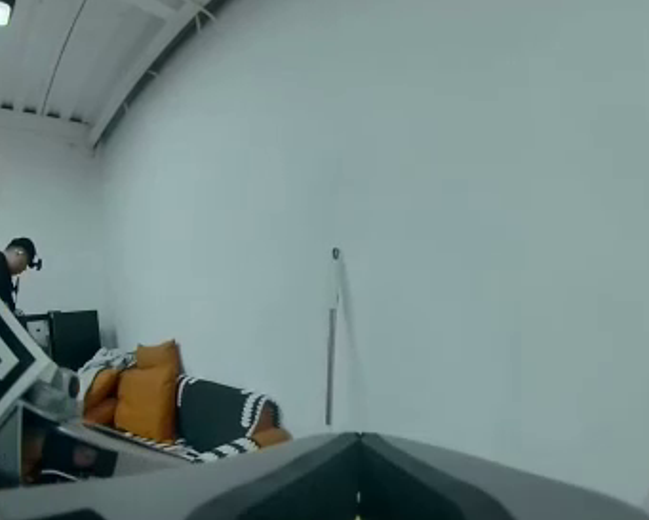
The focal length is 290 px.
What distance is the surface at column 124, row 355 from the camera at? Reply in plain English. From where the picture was taken, the surface at column 124, row 355 is about 150.7 cm away.
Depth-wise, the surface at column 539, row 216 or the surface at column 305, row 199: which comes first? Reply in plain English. Measured from the camera, the closer of the surface at column 539, row 216 and the surface at column 305, row 199 is the surface at column 539, row 216.
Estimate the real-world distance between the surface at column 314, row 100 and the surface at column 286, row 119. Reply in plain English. The straight-line distance between the surface at column 314, row 100 and the surface at column 286, row 119 is 12.7 cm.
